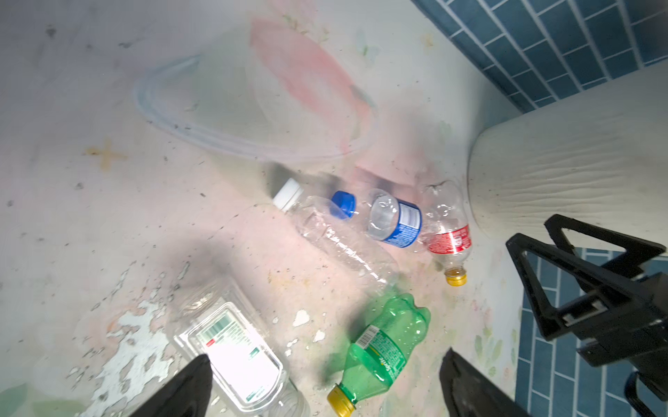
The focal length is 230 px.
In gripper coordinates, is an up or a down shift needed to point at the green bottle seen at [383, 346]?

You'd move down.

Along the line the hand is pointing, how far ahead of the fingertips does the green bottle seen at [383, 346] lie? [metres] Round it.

About 0.13 metres, forward only.

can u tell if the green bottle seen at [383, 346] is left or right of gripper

From what I can see, right.

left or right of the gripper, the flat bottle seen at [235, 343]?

Confirmed: left.

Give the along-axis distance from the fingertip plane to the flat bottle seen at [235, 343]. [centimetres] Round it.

6 centimetres or so.

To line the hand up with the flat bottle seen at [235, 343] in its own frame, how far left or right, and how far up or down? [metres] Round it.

It's 0.07 metres left and 0.07 metres down in the gripper's frame.

